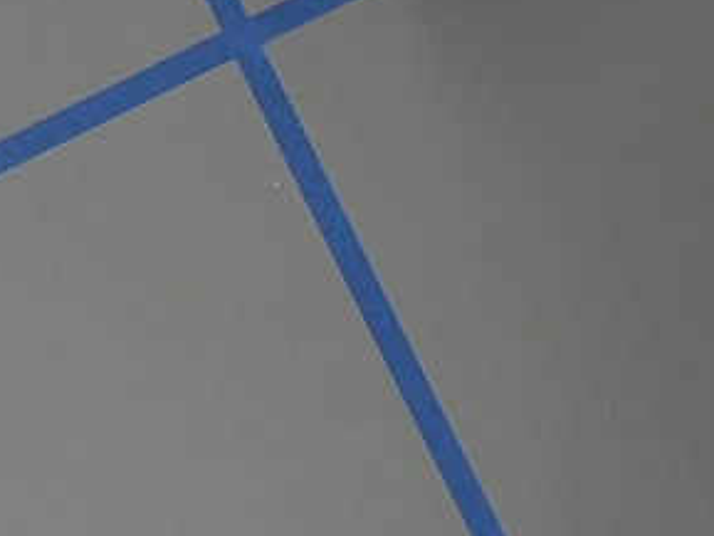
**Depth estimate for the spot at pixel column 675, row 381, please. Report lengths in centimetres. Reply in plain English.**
About 39.5 centimeters.

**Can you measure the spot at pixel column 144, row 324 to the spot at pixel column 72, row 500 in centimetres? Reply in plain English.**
approx 6.5 centimeters

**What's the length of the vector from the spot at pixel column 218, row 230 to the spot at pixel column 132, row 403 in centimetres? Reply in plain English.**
Best guess: 6.6 centimeters.

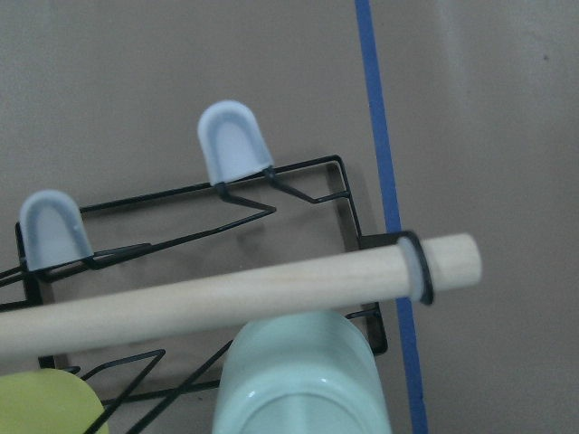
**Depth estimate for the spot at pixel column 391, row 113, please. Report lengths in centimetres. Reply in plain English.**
About 29.2 centimeters.

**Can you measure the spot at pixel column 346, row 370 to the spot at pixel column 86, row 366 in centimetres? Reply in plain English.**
approx 23.0 centimeters

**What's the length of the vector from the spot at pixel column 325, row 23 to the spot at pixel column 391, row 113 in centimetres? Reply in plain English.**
Best guess: 8.1 centimeters.

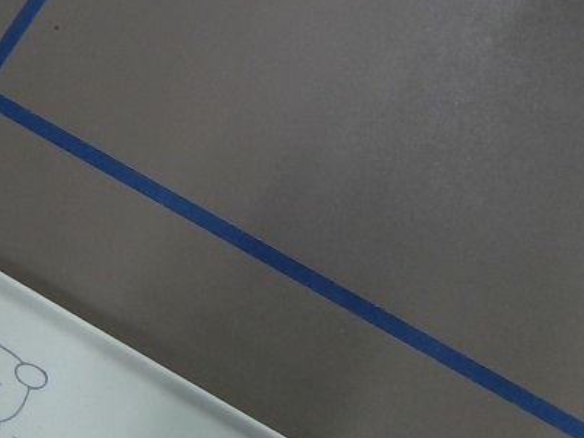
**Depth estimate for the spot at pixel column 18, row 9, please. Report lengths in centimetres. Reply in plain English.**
About 40.8 centimeters.

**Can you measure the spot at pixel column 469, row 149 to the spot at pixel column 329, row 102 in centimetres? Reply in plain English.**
approx 8.6 centimeters

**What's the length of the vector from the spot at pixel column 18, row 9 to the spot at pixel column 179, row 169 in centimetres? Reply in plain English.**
Best guess: 14.2 centimeters.

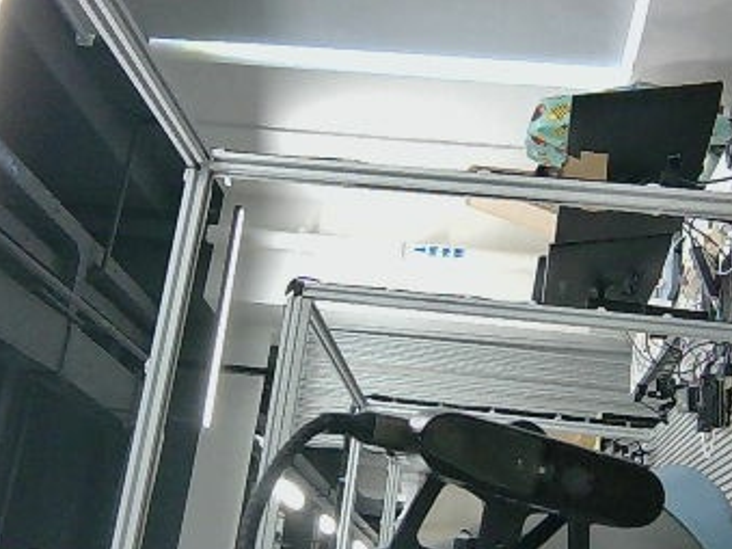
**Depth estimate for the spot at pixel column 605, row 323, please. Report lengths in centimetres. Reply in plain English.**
About 203.0 centimeters.

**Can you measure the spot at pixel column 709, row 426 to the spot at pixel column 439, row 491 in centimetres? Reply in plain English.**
approx 193.7 centimeters

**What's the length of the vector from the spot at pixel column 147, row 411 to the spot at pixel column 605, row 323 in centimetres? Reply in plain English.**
Best guess: 102.6 centimeters.

